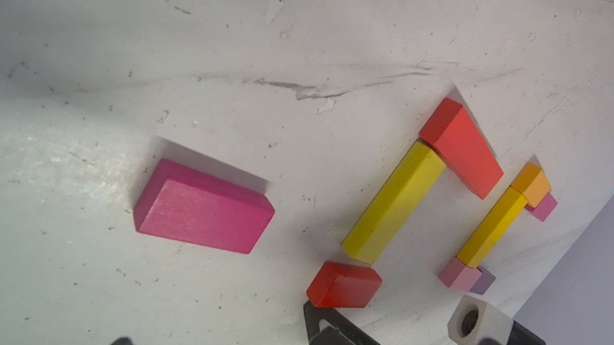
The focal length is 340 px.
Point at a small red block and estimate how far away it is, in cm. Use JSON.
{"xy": [344, 285], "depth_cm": 25.0}
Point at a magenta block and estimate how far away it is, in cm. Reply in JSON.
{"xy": [202, 207], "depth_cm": 15.3}
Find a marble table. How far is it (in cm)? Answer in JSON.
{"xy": [304, 1], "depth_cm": 14.7}
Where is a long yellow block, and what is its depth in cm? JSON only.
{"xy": [393, 200], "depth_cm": 23.1}
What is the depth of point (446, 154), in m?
0.235
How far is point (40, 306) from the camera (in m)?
0.151
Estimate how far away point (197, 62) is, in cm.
13.6
